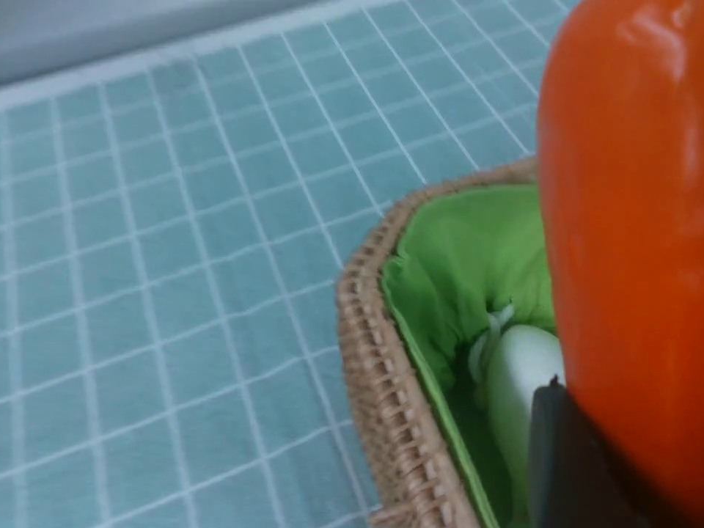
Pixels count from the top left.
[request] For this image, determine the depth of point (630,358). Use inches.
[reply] Maybe 3.3 inches.
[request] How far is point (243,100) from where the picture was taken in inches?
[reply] About 22.3 inches from the camera.
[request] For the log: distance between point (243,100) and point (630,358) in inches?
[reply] It's about 20.5 inches.
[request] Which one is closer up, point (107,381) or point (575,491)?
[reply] Point (575,491) is in front.
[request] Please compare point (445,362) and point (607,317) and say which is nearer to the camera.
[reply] Closer: point (607,317)
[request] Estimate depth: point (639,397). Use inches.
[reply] Point (639,397) sits about 3.4 inches away.
